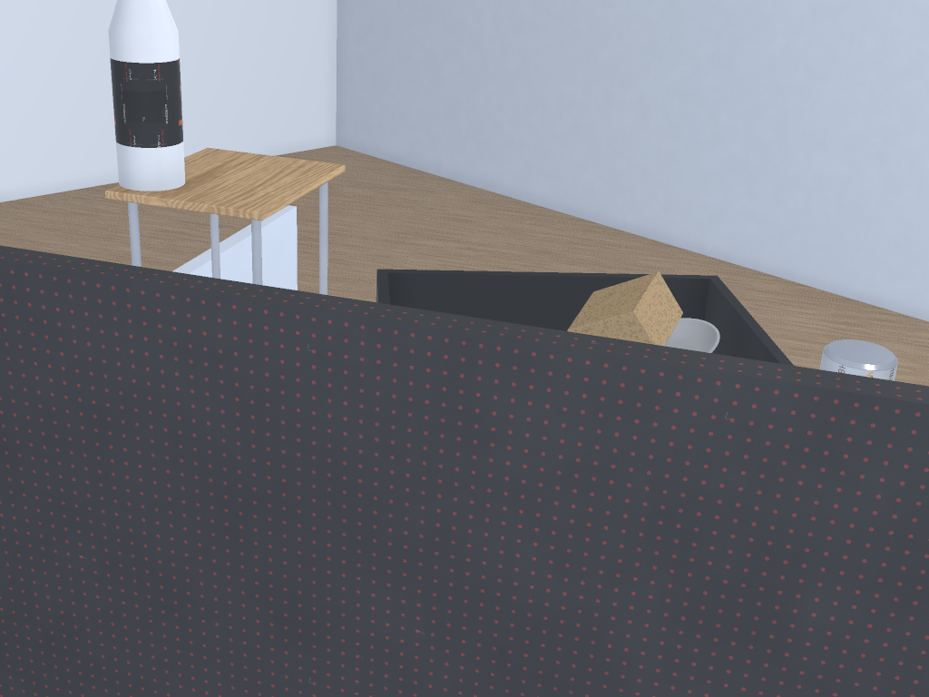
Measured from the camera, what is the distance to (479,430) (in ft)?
1.781

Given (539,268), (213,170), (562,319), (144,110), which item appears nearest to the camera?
(144,110)

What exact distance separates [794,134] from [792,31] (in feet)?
1.061

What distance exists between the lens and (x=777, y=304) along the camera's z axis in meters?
3.629

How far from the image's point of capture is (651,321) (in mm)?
1147

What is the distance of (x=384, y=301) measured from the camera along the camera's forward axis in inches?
47.95

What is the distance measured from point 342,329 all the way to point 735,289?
3333mm

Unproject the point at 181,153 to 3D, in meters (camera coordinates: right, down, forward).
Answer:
(-0.261, -0.179, 1.058)

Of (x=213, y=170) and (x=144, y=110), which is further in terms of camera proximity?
(x=213, y=170)

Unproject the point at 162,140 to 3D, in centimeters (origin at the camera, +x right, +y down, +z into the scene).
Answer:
(-27.1, -18.7, 103.3)

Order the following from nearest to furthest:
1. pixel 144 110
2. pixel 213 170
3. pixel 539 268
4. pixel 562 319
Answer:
pixel 144 110, pixel 213 170, pixel 562 319, pixel 539 268

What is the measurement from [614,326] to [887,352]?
0.949ft

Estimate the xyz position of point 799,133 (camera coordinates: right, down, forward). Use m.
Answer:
(1.079, -0.691, 3.694)

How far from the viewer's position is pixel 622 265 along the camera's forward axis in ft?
12.827

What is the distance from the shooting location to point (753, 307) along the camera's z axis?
141.53 inches

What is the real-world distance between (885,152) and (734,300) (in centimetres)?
250.7

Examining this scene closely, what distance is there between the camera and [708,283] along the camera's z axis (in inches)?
52.84

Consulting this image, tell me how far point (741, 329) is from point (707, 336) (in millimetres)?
39

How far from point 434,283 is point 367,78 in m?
3.917

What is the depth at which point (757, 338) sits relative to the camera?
1.179 meters

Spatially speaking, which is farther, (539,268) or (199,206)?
(539,268)

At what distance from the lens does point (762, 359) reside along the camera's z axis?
1.165 metres

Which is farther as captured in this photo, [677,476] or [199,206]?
[199,206]
